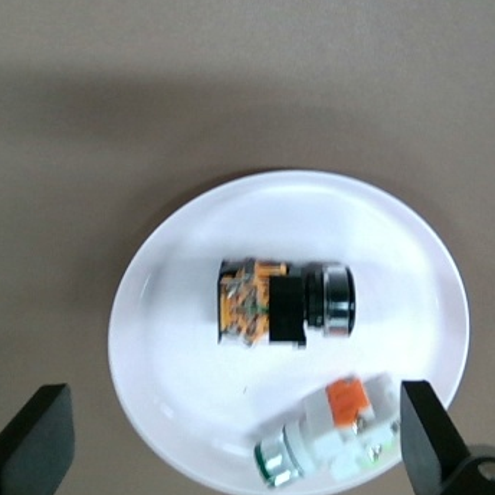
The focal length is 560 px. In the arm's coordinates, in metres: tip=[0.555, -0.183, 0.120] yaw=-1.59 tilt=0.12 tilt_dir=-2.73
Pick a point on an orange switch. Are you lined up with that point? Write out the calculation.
Orange switch: at (282, 304)
Where the gripper would land: (236, 251)
Offset right in the image ≈ 0.021 m
Offset up in the image ≈ -0.019 m
Image right, in the arm's axes = (cos(yaw), sin(yaw)) = (cos(-1.59), sin(-1.59)) = (-0.019, -1.000)
Image up, in the arm's axes = (-sin(yaw), cos(yaw)) = (1.000, -0.019)
Move = offset right × image right + offset up × image up = 0.021 × (-0.019, -1.000) + (-0.019) × (1.000, -0.019) = (-0.019, -0.021) m
New position = tip + move = (0.555, -0.183) + (-0.019, -0.021) = (0.536, -0.204) m
Length of the move = √((-0.019)² + (-0.021)²) = 0.028 m
Lined up (within 0.02 m)? 0.028 ≥ 0.02, so no
